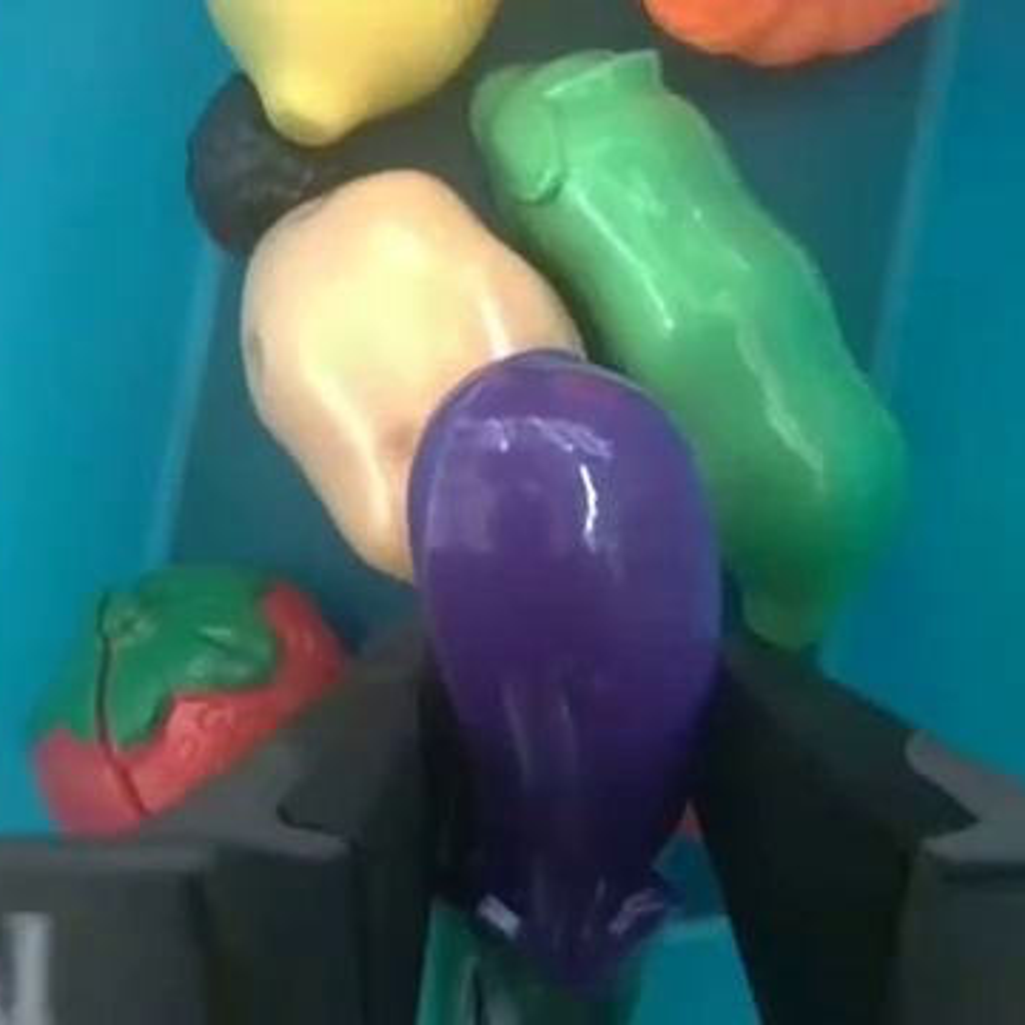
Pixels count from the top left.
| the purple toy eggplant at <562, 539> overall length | 2.3 inches |
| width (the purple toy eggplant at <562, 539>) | 1.0 inches |
